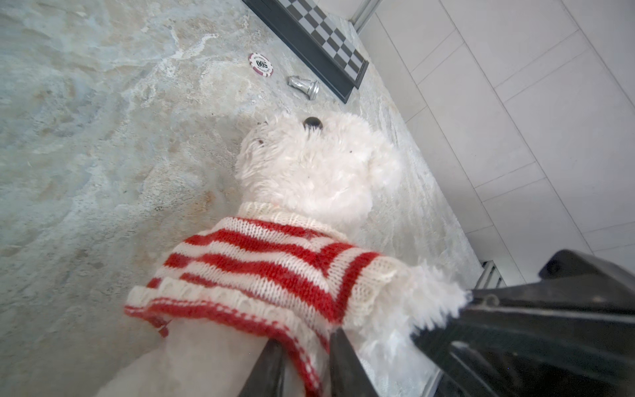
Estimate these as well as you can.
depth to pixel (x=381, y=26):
62.7 centimeters
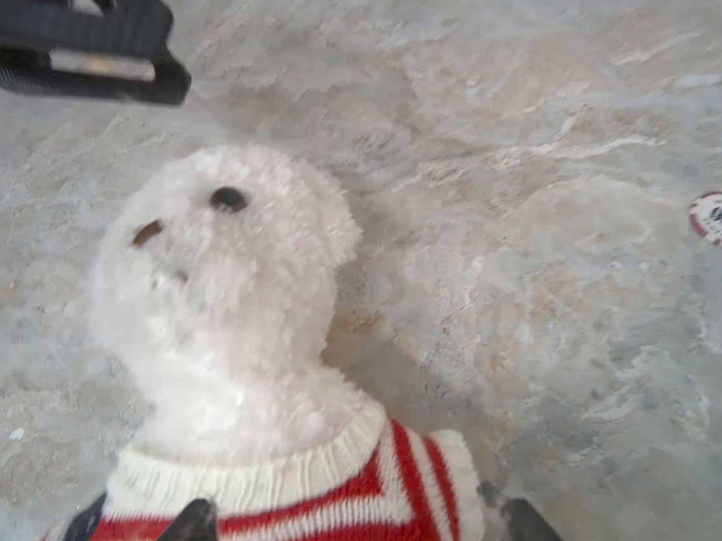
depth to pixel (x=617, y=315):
26.8 centimeters
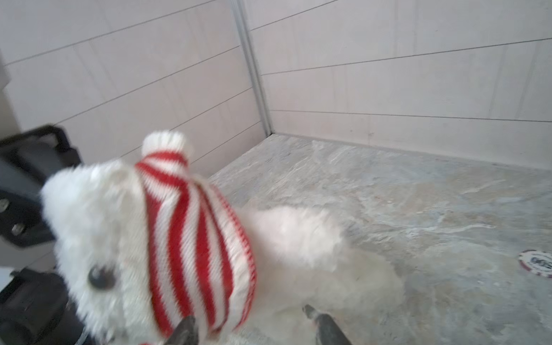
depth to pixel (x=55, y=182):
11.3 centimeters
